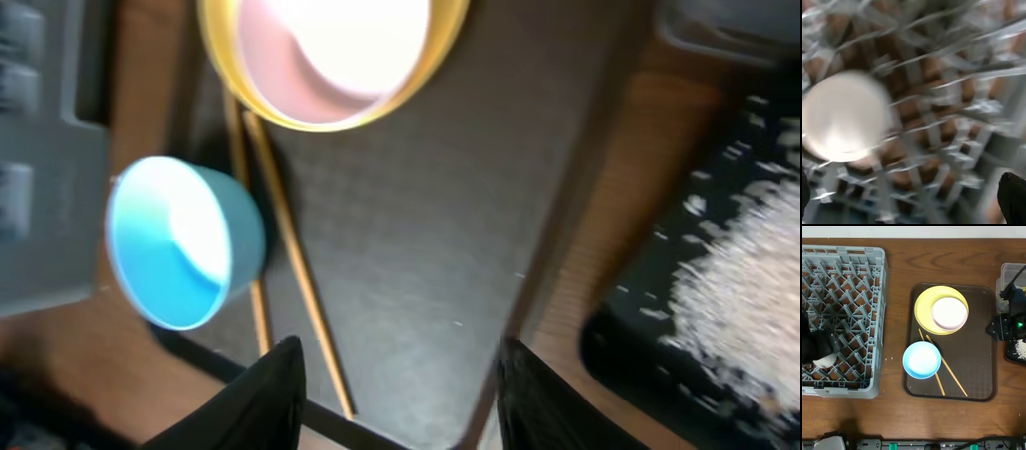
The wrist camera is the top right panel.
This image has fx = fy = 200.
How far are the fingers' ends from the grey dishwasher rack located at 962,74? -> It's 179 mm.
